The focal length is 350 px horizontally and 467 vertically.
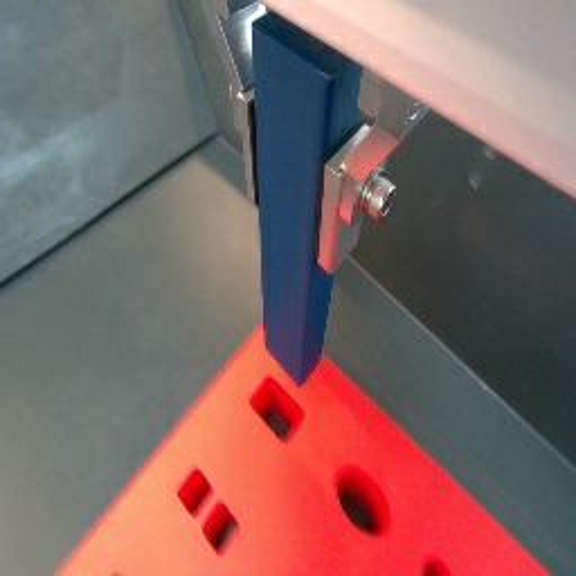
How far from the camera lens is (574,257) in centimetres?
23.4

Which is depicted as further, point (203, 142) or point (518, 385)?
point (203, 142)

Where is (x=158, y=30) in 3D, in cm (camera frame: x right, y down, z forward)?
(-15.7, -24.7, 44.5)

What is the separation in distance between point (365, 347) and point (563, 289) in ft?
0.505

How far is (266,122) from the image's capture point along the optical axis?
0.126 metres

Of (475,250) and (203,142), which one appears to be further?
(203,142)

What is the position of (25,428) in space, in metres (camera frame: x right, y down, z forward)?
(-0.221, 0.091, 0.301)

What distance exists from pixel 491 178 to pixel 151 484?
0.949ft

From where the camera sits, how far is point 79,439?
296 mm

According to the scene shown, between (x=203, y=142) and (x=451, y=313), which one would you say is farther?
(x=203, y=142)

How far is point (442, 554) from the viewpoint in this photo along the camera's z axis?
0.212m

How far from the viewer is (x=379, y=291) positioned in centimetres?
36.3

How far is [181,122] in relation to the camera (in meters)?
0.459

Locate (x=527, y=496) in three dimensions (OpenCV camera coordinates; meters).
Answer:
(0.192, 0.122, 0.272)

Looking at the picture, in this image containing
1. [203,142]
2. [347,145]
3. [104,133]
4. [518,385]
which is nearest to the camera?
[347,145]

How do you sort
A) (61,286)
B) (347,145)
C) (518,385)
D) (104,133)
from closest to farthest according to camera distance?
(347,145) → (518,385) → (61,286) → (104,133)

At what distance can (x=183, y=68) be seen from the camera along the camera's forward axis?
0.460 metres

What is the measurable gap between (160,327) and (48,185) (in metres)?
0.188

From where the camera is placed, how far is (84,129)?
1.332ft

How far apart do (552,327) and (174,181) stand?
1.323ft

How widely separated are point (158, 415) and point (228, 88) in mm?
300

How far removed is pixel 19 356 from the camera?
33.2cm

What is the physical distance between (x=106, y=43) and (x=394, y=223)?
37.2 cm
